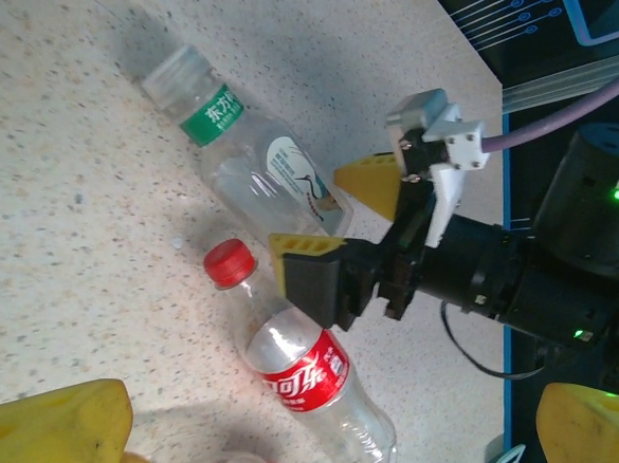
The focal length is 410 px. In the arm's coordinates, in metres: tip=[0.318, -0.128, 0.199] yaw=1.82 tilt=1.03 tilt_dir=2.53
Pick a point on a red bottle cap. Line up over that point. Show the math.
Red bottle cap: pixel (229, 263)
Spot straight below the gripper: (51, 345)
Error right in the image ≈ 0.079 m
Error up in the image ≈ 0.046 m
Image right, in the arm's axes = (cos(yaw), sin(yaw)) = (cos(1.82), sin(1.82)) = (-0.247, 0.969)
Image up, in the arm's axes = (-sin(yaw), cos(yaw)) = (-0.969, -0.247)
Move = error right · image right + error up · image up = 0.079 · (-0.247, 0.969) + 0.046 · (-0.969, -0.247) = (-0.064, 0.065) m
Target = tip + move = (0.318, -0.128) + (-0.064, 0.065) = (0.254, -0.063) m
Distance to move = √((-0.064)² + 0.065²) = 0.091 m
Lined up already (within 0.02 m)? 0.091 ≥ 0.02, so no
